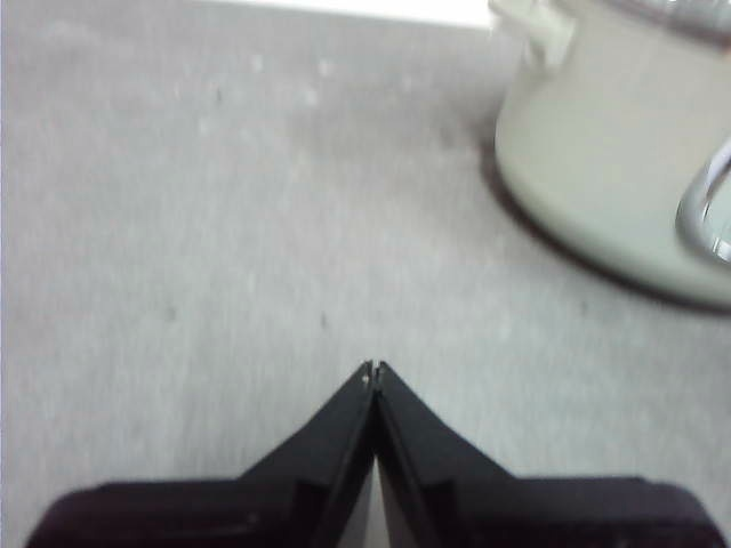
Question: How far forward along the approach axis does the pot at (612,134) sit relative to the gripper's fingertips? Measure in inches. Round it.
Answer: approx. 6 inches

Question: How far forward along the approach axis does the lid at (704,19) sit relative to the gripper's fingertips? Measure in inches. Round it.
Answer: approx. 5 inches

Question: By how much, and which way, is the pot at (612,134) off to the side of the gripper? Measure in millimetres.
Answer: 121 millimetres right

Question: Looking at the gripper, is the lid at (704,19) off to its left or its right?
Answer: right

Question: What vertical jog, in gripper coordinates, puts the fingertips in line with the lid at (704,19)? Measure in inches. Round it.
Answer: 4 inches up

